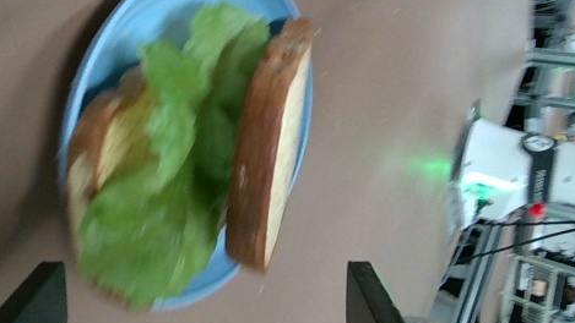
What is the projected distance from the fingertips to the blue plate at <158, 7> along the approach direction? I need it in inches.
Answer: 4.0
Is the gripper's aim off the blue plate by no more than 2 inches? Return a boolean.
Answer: false
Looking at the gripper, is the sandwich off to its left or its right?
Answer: left
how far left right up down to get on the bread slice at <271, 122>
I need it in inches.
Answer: 1.0 right and 1.8 up
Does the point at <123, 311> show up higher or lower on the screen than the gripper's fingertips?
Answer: lower
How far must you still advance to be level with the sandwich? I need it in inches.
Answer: 2.2
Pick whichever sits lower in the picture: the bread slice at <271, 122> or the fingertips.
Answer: the fingertips
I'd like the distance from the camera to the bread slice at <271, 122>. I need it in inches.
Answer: 7.9
